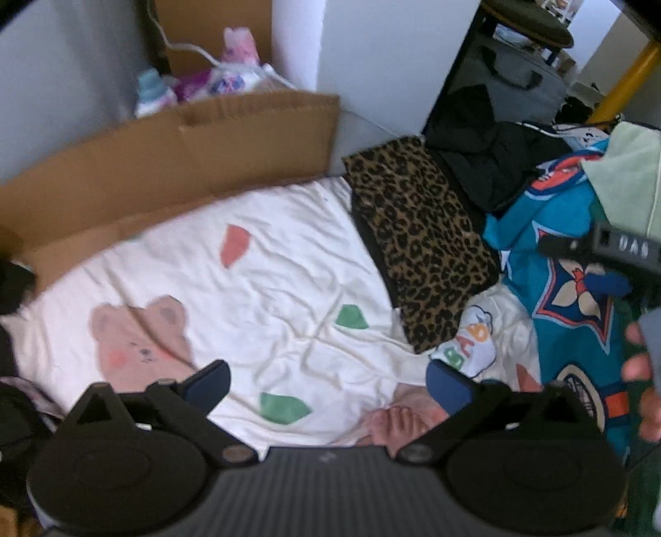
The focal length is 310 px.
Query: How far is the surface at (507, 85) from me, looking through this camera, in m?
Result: 0.53 m
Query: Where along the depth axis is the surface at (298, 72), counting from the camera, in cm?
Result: 42 cm
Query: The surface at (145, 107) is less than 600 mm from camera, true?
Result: yes
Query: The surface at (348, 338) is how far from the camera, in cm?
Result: 47 cm
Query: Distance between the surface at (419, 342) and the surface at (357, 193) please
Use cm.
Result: 26 cm
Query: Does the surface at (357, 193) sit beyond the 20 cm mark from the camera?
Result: yes
